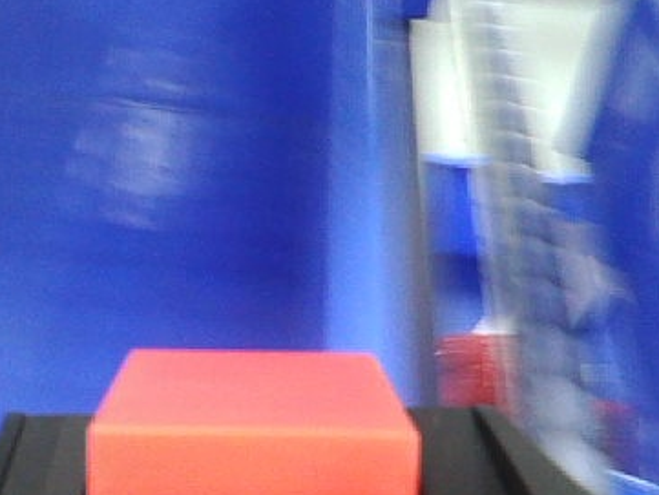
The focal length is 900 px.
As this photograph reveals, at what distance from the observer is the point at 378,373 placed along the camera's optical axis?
0.362 ft

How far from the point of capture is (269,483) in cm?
9.0

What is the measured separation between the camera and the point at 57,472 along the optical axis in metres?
0.096

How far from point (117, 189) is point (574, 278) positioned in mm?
288

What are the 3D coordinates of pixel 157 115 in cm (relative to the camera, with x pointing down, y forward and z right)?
(-9.2, 62.1, -11.9)

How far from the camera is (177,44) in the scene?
597 mm

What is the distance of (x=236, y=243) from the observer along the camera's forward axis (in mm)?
544

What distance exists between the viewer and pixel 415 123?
2.044ft

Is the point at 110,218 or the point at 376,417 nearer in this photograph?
the point at 376,417

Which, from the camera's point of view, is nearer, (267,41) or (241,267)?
(241,267)

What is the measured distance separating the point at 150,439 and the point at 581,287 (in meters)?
0.505

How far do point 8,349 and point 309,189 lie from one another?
0.705 feet

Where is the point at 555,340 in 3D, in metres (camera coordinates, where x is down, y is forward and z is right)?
(0.053, 0.531, 0.127)

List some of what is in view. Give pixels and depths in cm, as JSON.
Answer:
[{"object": "blurred roller track", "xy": [519, 238], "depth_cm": 59.1}, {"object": "blue crate", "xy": [28, 238], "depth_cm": 53.0}]

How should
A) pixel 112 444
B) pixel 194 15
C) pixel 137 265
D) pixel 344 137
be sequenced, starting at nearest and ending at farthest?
pixel 112 444, pixel 344 137, pixel 137 265, pixel 194 15

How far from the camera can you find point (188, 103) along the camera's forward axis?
2.055 ft

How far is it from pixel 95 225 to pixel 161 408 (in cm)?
46.8

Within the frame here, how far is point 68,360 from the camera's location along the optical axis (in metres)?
0.471
